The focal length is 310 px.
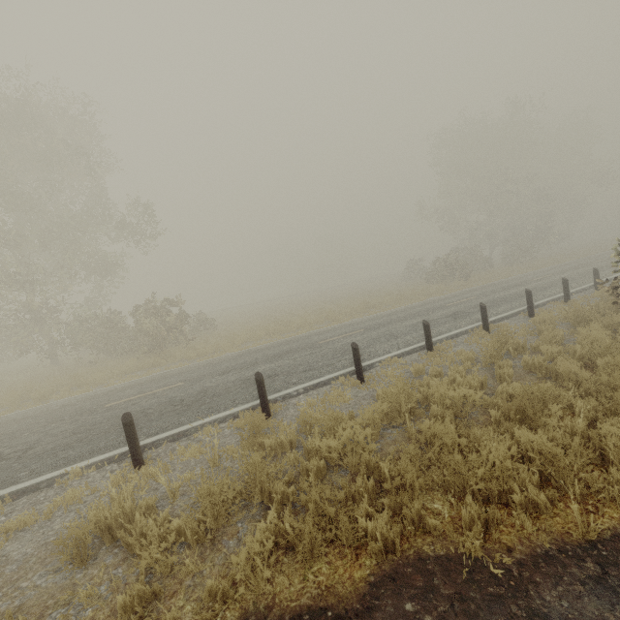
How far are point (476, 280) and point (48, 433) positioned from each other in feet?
90.4

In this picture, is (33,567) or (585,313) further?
(585,313)

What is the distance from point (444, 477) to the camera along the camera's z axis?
13.8 feet

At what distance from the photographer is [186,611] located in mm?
3092

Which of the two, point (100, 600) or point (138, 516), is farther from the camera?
point (138, 516)

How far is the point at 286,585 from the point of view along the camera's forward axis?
3209 mm

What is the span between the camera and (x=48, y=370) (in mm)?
20078

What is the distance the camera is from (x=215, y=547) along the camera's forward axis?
3.70 metres

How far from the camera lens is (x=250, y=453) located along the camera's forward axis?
18.3 feet

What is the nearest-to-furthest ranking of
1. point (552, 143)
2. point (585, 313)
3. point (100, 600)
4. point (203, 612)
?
1. point (203, 612)
2. point (100, 600)
3. point (585, 313)
4. point (552, 143)

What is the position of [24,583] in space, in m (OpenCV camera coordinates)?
(-3.35, 3.21, 3.64)

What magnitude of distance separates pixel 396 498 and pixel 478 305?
40.8 feet

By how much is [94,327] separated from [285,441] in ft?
59.8

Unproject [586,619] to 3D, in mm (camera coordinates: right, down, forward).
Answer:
(2239, 2506, 2510)

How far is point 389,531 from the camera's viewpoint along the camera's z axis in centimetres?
337

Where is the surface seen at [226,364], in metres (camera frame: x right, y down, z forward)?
(-3.18, 2.08, 11.78)

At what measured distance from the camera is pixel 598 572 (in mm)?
2818

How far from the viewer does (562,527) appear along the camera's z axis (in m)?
3.28

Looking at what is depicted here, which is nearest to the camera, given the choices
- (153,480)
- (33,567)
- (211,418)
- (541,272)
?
(33,567)

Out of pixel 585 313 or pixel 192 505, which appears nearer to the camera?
pixel 192 505

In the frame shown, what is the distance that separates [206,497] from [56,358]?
24.0 metres

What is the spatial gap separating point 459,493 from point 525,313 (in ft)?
34.2
